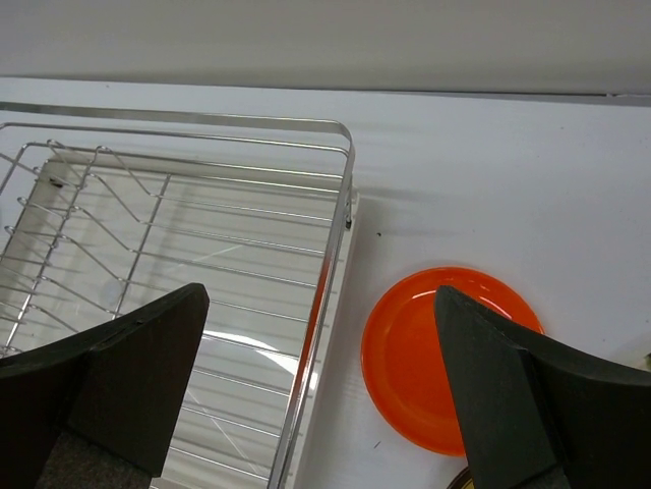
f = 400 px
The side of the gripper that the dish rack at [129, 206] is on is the left.
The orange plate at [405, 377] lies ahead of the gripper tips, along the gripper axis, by 0.049 m.
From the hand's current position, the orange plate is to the right.
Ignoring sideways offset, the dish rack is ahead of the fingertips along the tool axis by 0.233 m.
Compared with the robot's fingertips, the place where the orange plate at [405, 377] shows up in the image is lower.
